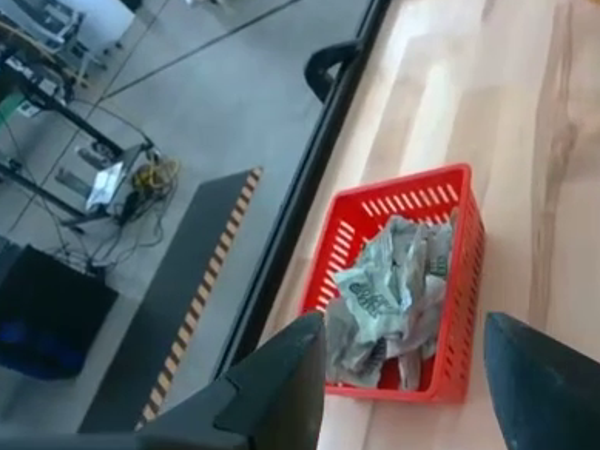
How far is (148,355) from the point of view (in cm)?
210.9

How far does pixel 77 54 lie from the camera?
526.0cm

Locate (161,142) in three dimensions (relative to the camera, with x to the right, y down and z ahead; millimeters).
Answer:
(-896, -536, 3431)

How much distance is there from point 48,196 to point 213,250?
154.0 cm

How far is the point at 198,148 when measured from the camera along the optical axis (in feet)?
9.882

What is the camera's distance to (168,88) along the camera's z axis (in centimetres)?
393.4

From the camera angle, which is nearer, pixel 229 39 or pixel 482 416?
pixel 482 416

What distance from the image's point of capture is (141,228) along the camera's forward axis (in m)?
2.883

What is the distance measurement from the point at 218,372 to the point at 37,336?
2245 mm

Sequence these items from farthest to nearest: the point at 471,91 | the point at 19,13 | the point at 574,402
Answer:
the point at 19,13, the point at 471,91, the point at 574,402

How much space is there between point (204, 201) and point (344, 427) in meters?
2.299

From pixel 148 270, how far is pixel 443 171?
7.838 feet

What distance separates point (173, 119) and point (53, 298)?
1.556m

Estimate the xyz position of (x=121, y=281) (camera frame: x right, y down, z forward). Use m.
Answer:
(-0.910, 0.294, 2.683)

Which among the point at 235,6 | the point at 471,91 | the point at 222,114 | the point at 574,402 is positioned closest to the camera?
the point at 574,402

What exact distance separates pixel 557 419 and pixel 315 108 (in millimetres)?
2434

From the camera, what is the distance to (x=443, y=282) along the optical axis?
0.290 meters

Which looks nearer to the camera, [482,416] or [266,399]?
[266,399]

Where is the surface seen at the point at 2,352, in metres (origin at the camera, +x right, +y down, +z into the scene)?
(-1.253, 0.544, 2.248)

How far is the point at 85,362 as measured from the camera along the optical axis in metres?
2.429

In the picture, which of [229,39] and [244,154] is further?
[229,39]

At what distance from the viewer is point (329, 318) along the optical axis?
331 mm

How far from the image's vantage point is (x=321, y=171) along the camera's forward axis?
507mm
